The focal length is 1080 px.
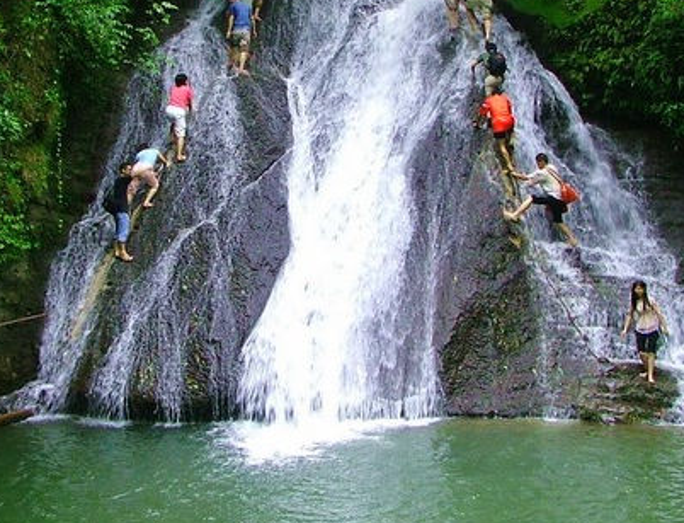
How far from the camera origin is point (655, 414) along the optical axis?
11.3 metres

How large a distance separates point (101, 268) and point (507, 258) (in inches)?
207

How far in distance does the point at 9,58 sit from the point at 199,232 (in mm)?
3246

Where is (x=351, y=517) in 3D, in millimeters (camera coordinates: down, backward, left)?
(1937, -8410, -75)

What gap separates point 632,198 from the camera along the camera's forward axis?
14527mm

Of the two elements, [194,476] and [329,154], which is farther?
[329,154]

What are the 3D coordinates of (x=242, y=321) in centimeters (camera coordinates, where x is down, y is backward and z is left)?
(71, -1309, 119)

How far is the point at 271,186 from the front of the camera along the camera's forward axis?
48.2 ft

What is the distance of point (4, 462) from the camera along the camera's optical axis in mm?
10663

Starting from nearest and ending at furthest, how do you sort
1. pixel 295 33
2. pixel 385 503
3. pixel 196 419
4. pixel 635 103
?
pixel 385 503
pixel 196 419
pixel 635 103
pixel 295 33

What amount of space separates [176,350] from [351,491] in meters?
4.29

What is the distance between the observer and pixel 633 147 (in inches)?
593

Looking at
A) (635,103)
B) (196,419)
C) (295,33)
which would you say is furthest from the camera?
(295,33)

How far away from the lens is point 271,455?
1054cm

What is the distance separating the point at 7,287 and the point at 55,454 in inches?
135

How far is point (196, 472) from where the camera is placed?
9.94 m

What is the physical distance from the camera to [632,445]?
33.7 ft

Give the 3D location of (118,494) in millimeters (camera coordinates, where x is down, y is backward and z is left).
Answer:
(1933, -9238, 1864)

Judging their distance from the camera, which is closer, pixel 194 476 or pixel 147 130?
pixel 194 476

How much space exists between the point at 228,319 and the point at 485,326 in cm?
308

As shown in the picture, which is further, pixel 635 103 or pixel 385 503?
pixel 635 103

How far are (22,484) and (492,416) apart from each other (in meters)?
4.89

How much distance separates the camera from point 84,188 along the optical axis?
15328 millimetres
